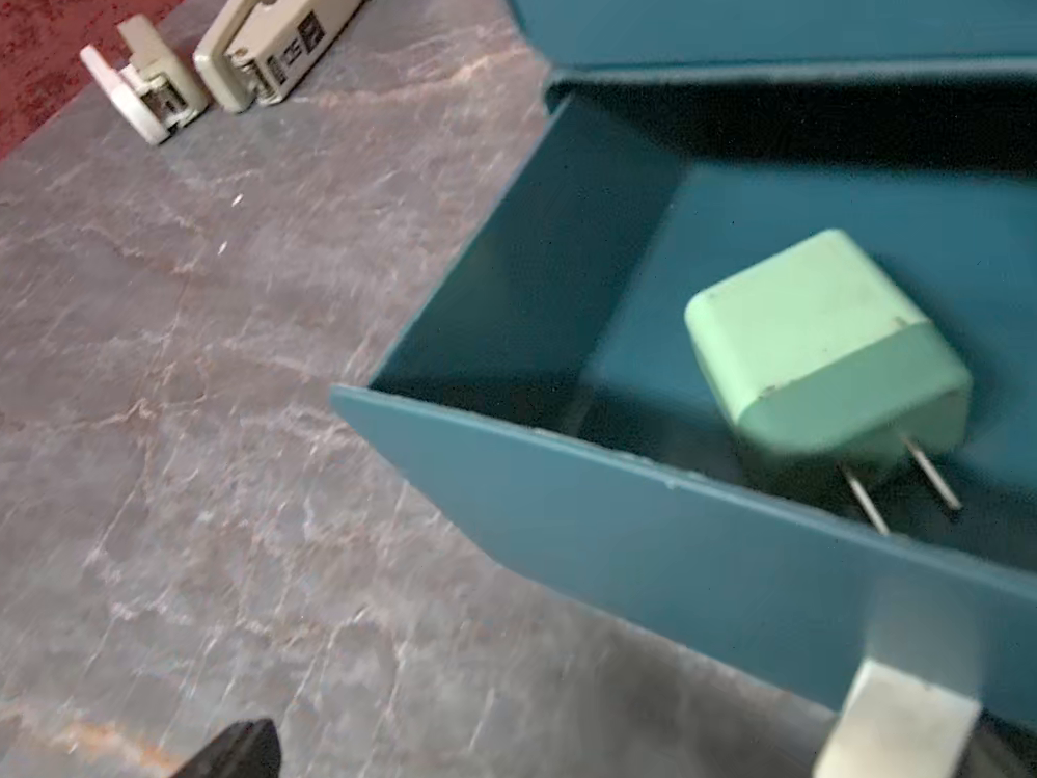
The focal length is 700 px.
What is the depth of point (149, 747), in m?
0.173
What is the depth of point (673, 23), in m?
0.119
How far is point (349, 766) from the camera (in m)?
0.155
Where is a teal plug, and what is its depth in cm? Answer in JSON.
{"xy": [834, 370], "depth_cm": 13.3}
